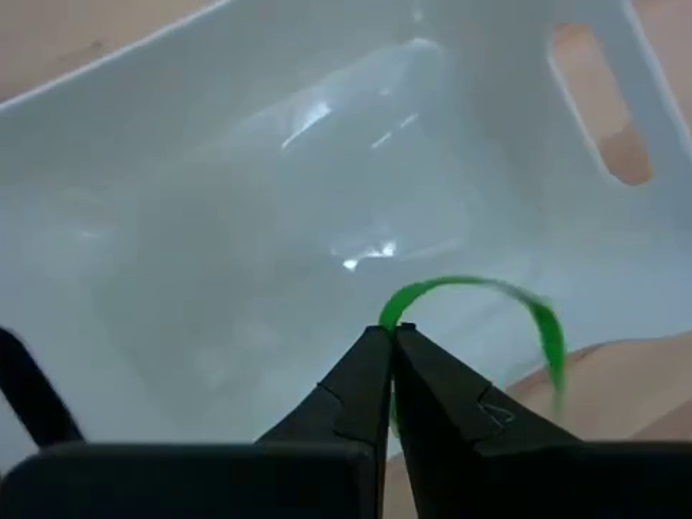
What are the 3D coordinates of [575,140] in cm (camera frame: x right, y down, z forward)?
(10.3, -5.3, 20.7)

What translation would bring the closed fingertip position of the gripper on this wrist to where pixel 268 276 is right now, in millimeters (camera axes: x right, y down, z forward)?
(-42, -14, 79)

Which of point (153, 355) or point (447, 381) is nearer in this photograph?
point (447, 381)

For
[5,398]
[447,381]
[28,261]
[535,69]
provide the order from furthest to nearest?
1. [535,69]
2. [28,261]
3. [5,398]
4. [447,381]

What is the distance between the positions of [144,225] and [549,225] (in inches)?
6.78

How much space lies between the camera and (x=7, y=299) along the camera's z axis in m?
0.172

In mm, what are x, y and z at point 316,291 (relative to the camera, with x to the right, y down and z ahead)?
(-12, 13, 190)

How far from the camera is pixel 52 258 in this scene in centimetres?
18.0

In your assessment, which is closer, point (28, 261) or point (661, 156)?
point (28, 261)

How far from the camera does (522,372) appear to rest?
0.679ft

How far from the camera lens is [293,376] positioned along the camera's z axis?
19.0 cm

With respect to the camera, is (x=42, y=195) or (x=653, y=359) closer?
(x=42, y=195)

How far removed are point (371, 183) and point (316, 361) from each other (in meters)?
0.076

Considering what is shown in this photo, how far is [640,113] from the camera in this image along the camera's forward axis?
0.686ft

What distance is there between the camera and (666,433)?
0.729 ft

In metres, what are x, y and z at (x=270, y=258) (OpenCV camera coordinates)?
(-0.030, 0.000, 0.188)

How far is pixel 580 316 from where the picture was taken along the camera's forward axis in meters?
0.211

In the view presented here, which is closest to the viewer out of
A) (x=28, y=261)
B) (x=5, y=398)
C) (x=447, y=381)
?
(x=447, y=381)

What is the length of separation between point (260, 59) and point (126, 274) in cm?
10.1

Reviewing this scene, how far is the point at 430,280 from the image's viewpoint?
19.4cm

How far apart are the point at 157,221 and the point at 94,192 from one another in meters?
0.027

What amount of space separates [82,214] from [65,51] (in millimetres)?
64

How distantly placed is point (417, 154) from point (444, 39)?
5.0 cm

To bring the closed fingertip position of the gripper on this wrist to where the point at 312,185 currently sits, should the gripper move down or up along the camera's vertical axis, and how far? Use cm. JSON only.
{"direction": "up", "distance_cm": 5.0}

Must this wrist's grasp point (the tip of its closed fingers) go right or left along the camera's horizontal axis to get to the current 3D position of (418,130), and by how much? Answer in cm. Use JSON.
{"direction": "right", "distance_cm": 2.0}

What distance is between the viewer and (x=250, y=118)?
0.622 ft

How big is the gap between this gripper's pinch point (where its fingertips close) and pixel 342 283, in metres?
0.083
